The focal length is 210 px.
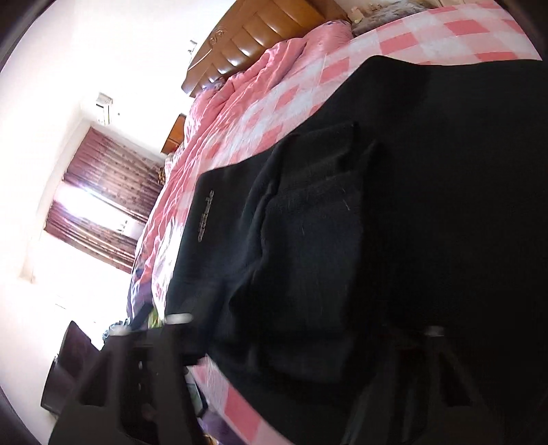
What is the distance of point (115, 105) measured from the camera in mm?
2263

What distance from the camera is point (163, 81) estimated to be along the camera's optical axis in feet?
6.121

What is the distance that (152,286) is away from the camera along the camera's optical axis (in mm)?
583

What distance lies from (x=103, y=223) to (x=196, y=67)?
3.262 meters

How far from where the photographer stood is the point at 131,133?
9.726 ft

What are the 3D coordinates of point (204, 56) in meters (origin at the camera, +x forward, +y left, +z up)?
(1.423, 0.663, 1.601)

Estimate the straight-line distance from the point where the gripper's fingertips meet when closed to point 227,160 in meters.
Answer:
0.396

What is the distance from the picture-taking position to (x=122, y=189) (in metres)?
3.333

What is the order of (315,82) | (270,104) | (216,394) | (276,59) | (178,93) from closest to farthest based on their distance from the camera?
1. (216,394)
2. (315,82)
3. (270,104)
4. (276,59)
5. (178,93)

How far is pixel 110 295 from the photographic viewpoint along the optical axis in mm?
2882

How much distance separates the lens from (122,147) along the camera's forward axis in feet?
10.721

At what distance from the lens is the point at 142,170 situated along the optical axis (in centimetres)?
360.5

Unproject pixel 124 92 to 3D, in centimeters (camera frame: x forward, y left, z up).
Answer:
(201.6, 219.9, 196.3)

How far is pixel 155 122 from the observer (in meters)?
2.641

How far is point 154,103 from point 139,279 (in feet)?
8.807

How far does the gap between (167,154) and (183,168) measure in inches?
111.19

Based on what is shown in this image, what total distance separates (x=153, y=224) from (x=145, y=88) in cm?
234.6

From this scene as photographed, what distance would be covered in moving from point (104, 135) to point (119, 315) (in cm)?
360.1

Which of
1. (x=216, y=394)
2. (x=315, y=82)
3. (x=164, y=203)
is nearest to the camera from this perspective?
(x=216, y=394)

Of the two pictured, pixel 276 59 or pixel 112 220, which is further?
pixel 112 220

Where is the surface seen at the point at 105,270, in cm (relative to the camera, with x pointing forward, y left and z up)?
(292.3, 312.6, -81.0)

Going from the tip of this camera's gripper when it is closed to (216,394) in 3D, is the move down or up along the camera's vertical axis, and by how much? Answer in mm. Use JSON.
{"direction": "down", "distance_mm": 161}

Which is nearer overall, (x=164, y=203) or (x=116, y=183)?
(x=164, y=203)

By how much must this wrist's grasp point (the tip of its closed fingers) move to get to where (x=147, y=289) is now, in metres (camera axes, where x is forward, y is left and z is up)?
(0.581, 0.513, -0.215)

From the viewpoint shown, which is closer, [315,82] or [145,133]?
[315,82]

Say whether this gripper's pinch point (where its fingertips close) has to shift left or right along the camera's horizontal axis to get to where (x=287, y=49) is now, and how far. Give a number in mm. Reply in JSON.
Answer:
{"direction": "right", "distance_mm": 70}

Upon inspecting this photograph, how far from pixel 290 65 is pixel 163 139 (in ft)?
9.999
